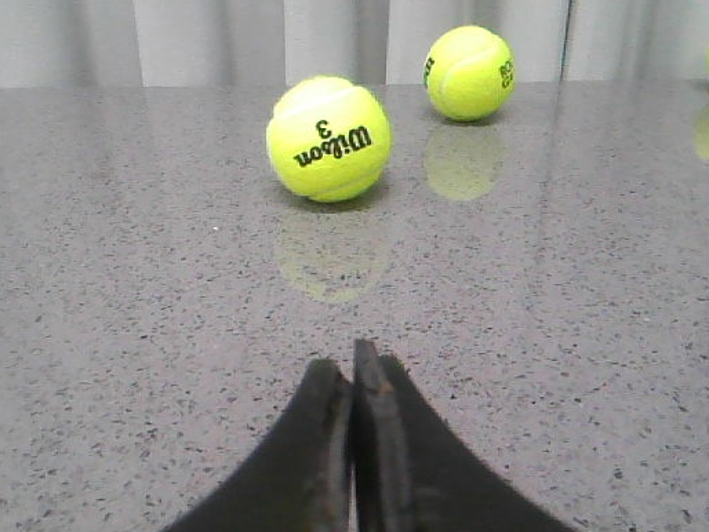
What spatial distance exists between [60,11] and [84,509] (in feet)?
1.856

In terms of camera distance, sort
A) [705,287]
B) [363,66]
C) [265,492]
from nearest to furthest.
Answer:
[265,492]
[705,287]
[363,66]

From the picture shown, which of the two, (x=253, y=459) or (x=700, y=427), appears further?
(x=700, y=427)

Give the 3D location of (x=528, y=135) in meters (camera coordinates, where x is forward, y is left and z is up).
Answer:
(0.498, -0.129, 0.096)

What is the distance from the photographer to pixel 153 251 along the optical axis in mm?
344

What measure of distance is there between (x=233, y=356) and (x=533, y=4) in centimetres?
49.3

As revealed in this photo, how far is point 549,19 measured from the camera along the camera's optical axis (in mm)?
619

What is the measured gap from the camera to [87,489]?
203mm

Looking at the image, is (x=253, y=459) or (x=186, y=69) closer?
(x=253, y=459)

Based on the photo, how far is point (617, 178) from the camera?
416 millimetres

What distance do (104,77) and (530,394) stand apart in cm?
57.0

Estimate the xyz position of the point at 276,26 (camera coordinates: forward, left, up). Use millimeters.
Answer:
(628, 73, 224)

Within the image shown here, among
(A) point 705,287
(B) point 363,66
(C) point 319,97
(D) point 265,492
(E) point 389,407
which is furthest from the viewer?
(B) point 363,66

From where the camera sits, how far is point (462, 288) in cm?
30.1

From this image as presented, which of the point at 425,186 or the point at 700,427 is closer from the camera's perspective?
the point at 700,427

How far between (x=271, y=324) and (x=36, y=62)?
50.8cm

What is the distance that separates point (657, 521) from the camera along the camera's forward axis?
0.611ft

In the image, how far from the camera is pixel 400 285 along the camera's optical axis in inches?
12.01

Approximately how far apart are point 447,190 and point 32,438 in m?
0.264

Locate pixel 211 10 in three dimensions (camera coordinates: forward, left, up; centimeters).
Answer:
(62.6, 13.3, 23.8)

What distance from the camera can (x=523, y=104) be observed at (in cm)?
57.9

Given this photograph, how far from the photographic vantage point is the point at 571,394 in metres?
0.234

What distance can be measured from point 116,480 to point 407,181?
0.878ft
